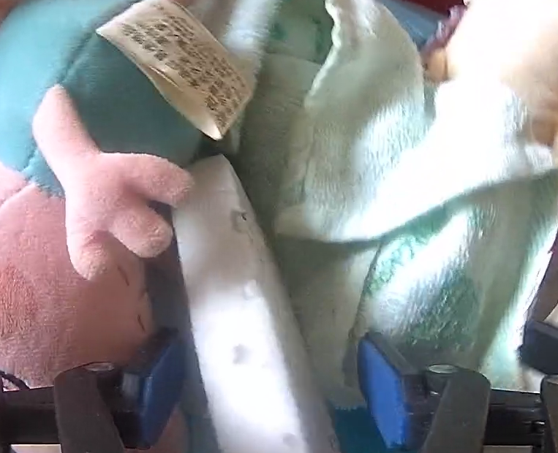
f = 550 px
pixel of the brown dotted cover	not in this picture
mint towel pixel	<350, 134>
